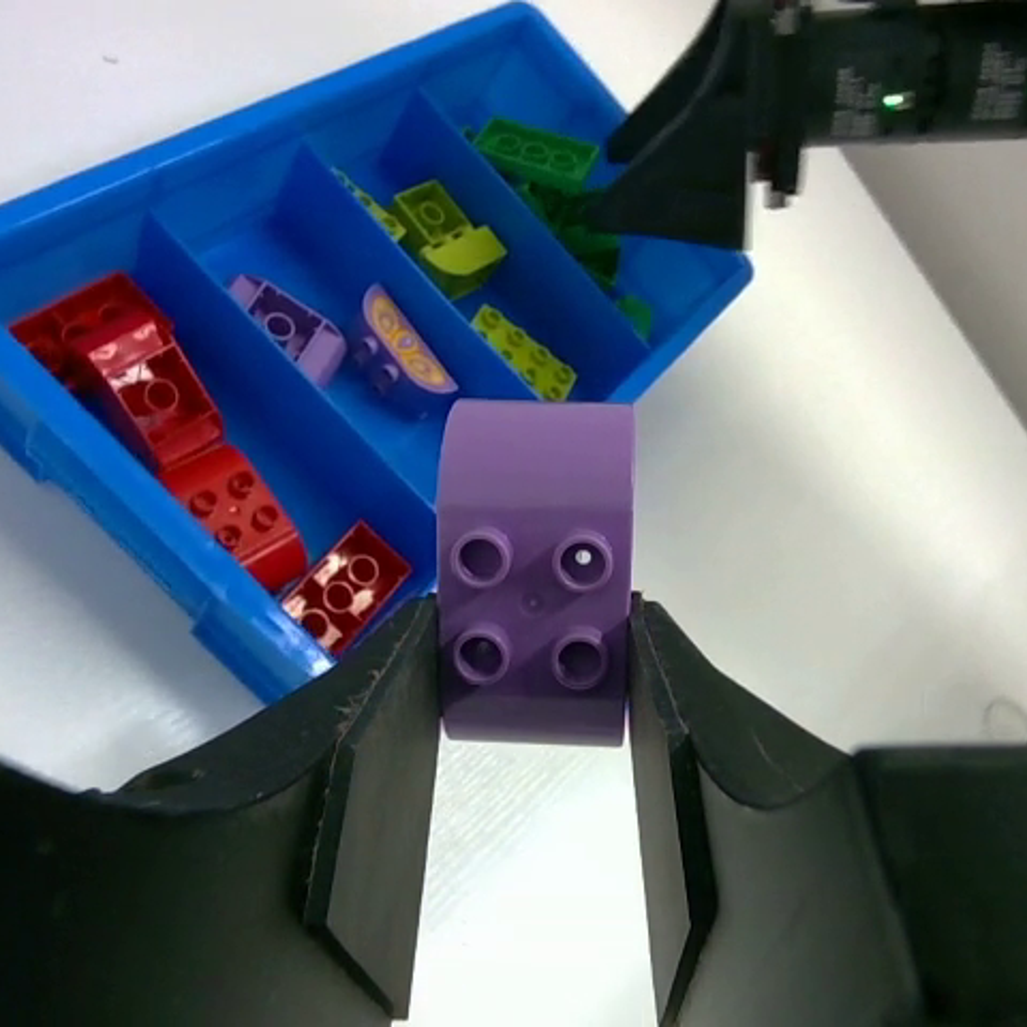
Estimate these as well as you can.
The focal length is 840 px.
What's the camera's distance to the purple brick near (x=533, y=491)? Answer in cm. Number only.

13.7

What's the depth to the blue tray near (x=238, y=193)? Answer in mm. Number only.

370

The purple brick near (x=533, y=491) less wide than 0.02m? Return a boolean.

false

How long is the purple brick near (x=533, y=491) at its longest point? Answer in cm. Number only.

5.8

